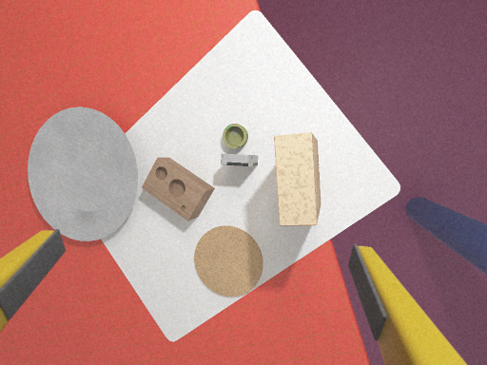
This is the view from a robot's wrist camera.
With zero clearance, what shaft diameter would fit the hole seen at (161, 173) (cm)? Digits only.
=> 1.9
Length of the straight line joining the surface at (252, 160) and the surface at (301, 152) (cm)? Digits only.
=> 12.4
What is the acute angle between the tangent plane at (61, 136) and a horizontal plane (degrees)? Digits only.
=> 21
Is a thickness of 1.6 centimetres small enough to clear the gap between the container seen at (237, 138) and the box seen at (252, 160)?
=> no
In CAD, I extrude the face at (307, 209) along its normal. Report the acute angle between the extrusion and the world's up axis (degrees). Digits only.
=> 0
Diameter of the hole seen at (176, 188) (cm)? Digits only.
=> 2.5
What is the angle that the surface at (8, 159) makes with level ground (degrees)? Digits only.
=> 0
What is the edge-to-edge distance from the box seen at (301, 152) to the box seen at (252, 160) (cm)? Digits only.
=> 4.6
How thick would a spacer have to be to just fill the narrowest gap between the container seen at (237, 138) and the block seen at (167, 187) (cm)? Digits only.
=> 6.4
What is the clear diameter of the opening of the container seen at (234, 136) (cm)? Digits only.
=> 2.6
